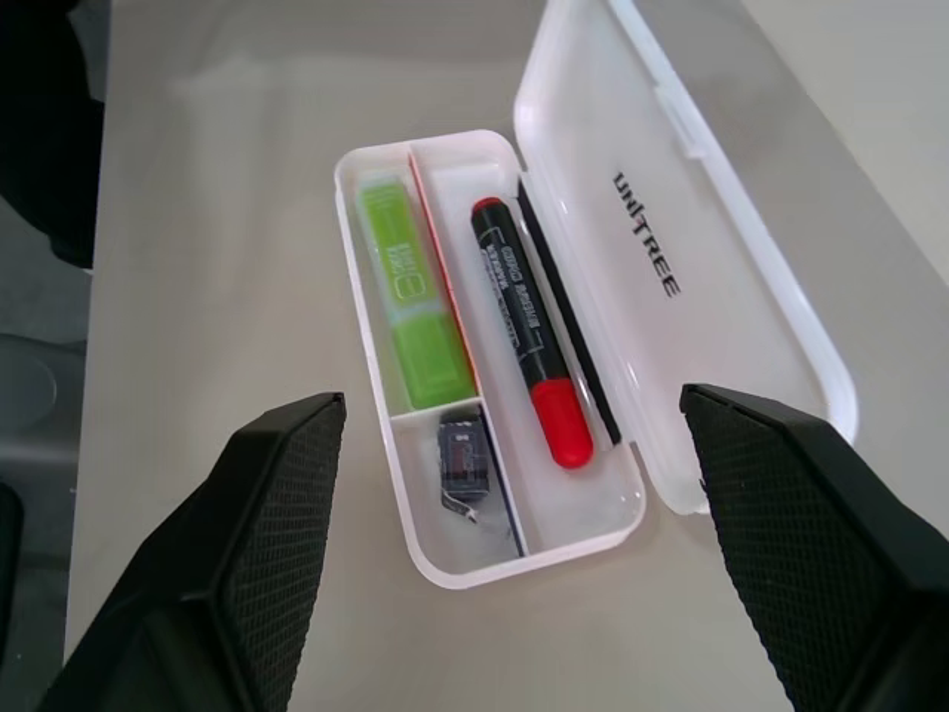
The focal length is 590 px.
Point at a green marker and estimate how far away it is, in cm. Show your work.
Pixel: (430, 349)
Edge pixels: (382, 299), (437, 284)
Apparent span = sqrt((437 - 382)^2 + (299 - 284)^2) = 57 px
Real span ≈ 2.4 cm
Distance from the camera = focal length * real span / apparent span = 590 * 2.4 / 57 = 24.8 cm
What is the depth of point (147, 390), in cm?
23.6
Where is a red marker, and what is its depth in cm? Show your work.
Pixel: (541, 362)
Edge pixels: (510, 340), (551, 326)
Apparent span = sqrt((551 - 510)^2 + (340 - 326)^2) = 43 px
Real span ≈ 1.7 cm
Distance from the camera = focal length * real span / apparent span = 590 * 1.7 / 43 = 23.3 cm
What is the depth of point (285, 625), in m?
0.07
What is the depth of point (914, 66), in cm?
36.5
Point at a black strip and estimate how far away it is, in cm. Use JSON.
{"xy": [536, 230], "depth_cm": 26.8}
